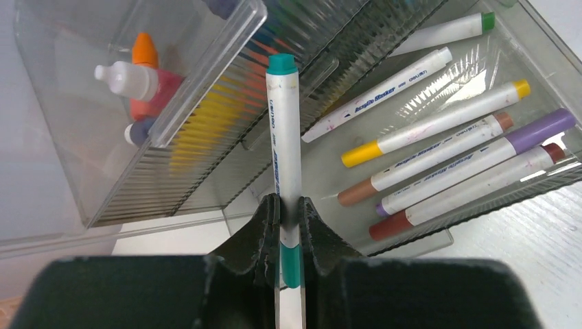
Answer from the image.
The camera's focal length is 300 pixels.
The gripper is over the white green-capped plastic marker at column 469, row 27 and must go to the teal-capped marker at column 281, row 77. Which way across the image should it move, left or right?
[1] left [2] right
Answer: [1]
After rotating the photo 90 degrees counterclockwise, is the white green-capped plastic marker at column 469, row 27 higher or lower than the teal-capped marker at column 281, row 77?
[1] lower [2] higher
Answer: [2]
